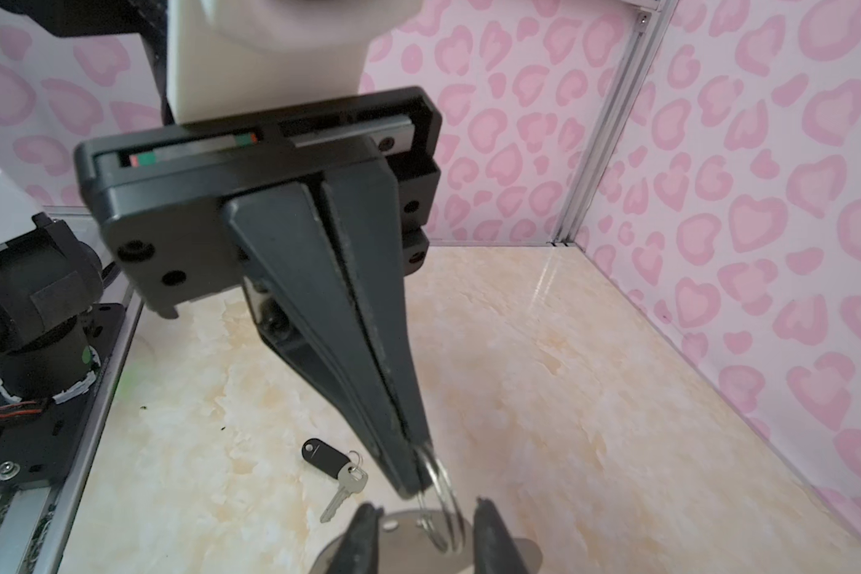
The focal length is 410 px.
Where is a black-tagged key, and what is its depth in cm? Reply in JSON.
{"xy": [318, 451], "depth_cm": 37.9}
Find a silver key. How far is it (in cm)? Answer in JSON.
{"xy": [351, 477], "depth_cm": 37.1}
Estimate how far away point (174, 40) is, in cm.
8.6
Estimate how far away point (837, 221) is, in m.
0.465
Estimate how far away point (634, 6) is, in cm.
65.9
